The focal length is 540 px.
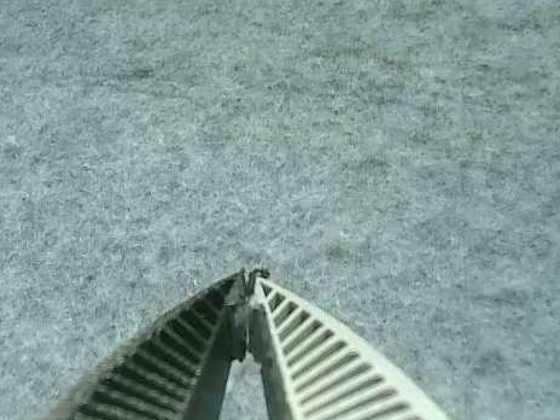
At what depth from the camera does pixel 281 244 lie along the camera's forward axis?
0.175 m

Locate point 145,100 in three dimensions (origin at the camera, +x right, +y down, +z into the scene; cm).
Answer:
(-5.2, -4.2, 20.7)

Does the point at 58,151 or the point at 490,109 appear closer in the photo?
the point at 490,109

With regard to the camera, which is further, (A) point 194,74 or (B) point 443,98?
(A) point 194,74

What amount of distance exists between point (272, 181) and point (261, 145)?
0.015 metres

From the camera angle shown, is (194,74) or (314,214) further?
(194,74)

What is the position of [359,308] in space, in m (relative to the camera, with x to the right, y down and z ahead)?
(0.023, 0.029, 0.163)

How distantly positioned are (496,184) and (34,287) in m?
0.155

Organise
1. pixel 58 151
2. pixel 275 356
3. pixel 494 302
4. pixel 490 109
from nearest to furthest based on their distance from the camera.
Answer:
pixel 275 356 → pixel 494 302 → pixel 490 109 → pixel 58 151

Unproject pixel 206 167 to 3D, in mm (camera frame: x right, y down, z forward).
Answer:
(-26, -15, 191)

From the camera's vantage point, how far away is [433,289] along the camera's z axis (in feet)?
0.530

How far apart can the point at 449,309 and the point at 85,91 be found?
157 millimetres

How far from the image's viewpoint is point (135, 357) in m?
0.098

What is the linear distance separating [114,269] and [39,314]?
0.028 metres

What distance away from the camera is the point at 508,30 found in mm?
190

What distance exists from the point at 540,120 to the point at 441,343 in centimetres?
7.8

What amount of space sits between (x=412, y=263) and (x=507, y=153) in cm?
4.7

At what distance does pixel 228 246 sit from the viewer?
0.584ft

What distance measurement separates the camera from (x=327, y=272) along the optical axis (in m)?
0.169

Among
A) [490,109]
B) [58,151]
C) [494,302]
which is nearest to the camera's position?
[494,302]

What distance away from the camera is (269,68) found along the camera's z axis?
0.202 metres

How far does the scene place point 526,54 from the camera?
0.185 meters

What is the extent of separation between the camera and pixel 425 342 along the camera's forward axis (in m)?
0.156
